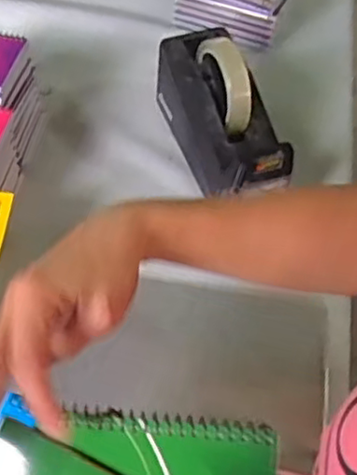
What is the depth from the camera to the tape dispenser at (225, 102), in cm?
66.4
